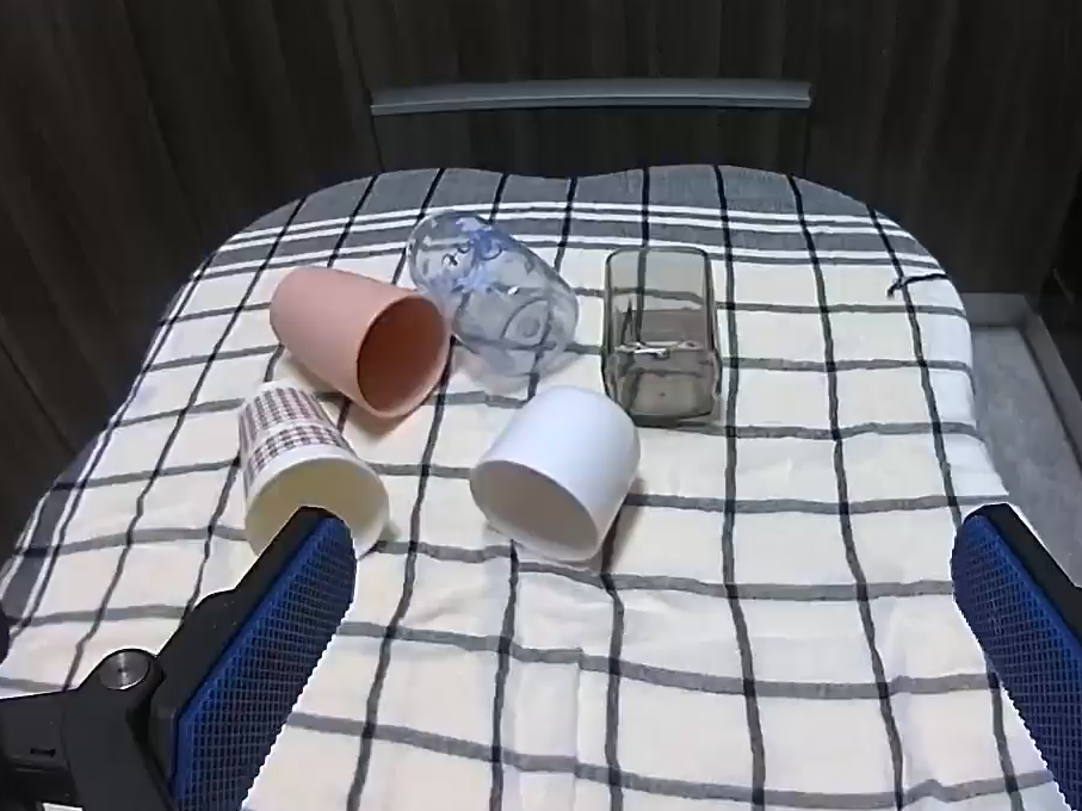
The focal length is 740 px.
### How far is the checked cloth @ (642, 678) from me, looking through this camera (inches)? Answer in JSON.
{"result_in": 11.3}

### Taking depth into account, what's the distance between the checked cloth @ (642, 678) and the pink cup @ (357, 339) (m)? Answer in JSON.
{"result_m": 0.223}

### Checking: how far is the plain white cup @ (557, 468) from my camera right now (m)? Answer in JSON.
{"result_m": 0.304}

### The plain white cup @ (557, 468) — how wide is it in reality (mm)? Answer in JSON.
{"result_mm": 62}

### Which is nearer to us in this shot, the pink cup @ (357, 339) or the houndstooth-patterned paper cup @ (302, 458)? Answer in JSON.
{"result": "houndstooth-patterned paper cup"}

